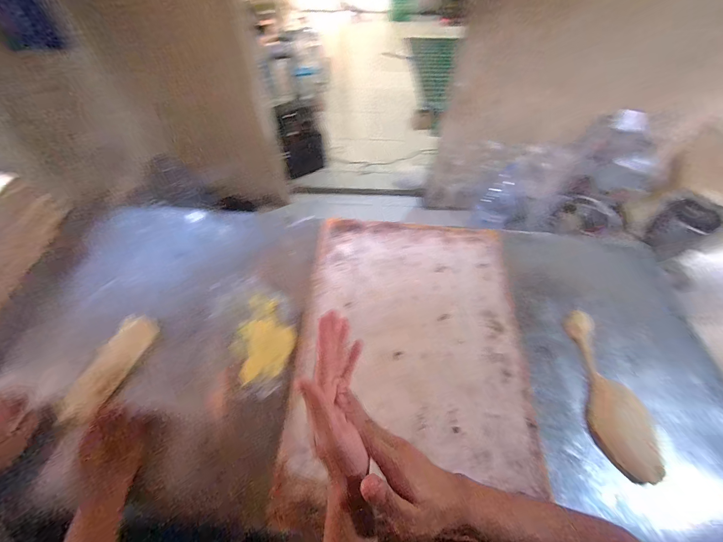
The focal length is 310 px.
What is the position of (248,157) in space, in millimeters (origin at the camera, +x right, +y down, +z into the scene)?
(-757, -763, 2101)

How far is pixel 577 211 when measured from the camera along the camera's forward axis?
1.92 metres

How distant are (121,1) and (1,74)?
634 mm

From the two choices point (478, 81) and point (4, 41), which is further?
point (478, 81)

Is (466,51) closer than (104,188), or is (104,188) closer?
(104,188)

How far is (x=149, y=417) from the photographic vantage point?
54.9cm

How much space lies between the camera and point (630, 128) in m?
1.52

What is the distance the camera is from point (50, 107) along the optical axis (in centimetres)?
133.7

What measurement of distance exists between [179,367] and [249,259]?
0.26 metres

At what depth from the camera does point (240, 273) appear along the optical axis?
0.70 meters

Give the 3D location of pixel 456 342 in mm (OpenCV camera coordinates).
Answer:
(190, 144, 624)

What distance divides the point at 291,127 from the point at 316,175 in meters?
0.38

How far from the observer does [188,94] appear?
1.78 meters

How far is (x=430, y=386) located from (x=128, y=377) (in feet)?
1.83

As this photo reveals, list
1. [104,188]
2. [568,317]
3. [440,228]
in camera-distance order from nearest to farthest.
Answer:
[568,317]
[440,228]
[104,188]

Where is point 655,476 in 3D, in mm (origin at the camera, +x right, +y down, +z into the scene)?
(482, 338, 512)

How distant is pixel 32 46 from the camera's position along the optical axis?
1.23 m

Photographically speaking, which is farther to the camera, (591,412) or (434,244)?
(434,244)

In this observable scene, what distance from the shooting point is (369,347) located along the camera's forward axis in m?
0.62

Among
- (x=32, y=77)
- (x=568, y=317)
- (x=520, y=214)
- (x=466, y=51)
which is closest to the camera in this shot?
(x=568, y=317)

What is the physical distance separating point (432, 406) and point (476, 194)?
1.96 m

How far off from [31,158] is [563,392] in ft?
6.63

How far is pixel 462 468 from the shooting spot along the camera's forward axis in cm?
50.2
